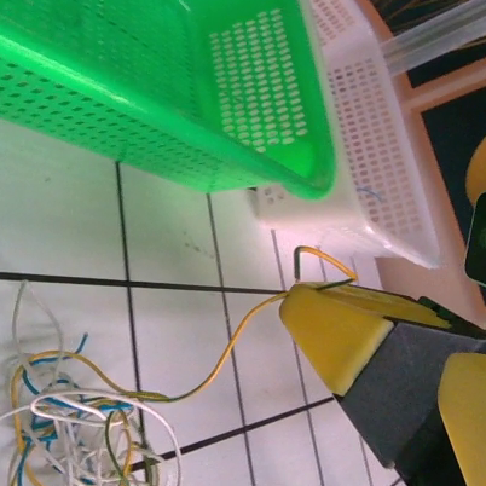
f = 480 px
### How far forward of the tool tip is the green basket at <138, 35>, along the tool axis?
32.8 cm

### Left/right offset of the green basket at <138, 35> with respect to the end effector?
4.9 cm left

